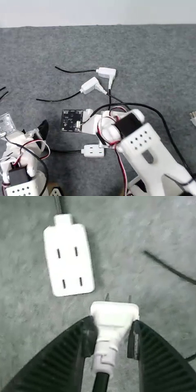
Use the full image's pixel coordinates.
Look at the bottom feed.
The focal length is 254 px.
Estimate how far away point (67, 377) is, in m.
0.090
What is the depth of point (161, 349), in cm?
10.4
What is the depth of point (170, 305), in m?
0.225
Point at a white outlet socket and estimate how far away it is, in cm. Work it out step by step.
Position in the image: (69, 261)
Edges: (62, 214), (73, 294)
Size in pixels = sqrt((73 - 62)^2 + (294 - 214)^2) = 81 px
Actual size ≈ 5.6 cm
Distance from the camera = focal length * actual size / size in pixels = 254 * 5.6 / 81 = 17.6 cm
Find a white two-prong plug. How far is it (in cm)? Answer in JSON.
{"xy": [114, 314], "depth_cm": 12.5}
